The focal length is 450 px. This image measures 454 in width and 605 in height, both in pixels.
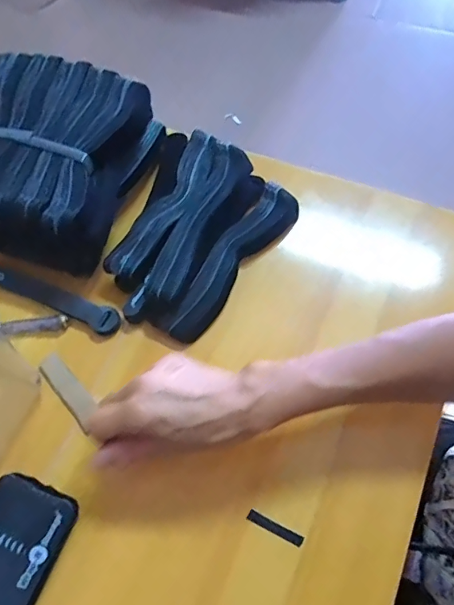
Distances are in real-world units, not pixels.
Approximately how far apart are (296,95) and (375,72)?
313 mm

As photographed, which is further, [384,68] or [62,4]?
[62,4]

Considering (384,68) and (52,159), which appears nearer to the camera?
(52,159)

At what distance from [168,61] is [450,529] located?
1.76 meters

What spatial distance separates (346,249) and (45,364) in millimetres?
338

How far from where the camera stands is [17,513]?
1.193ft

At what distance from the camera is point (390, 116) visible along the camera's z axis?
152.2 cm

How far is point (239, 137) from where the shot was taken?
1.82 meters

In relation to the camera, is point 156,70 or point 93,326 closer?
point 93,326

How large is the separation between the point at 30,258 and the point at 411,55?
1.33m

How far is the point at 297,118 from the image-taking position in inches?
67.65

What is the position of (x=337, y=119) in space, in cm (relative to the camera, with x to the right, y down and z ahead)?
(40.0, -66.2, 164.2)

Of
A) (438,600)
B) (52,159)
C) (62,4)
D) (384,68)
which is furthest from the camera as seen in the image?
(62,4)

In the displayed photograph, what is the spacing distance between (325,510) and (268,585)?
2.87 inches

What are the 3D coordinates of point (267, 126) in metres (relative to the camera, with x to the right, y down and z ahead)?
(0.156, -0.688, 1.766)

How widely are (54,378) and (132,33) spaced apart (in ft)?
4.89

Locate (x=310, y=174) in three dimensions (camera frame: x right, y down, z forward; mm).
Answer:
(94, -144, 512)

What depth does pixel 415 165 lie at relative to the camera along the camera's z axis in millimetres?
1588

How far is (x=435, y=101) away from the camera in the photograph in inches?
55.03

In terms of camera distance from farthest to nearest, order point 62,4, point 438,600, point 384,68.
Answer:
1. point 62,4
2. point 384,68
3. point 438,600

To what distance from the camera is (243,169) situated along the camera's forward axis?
49.1 cm

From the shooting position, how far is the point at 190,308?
0.44 m

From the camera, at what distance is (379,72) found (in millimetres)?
1432
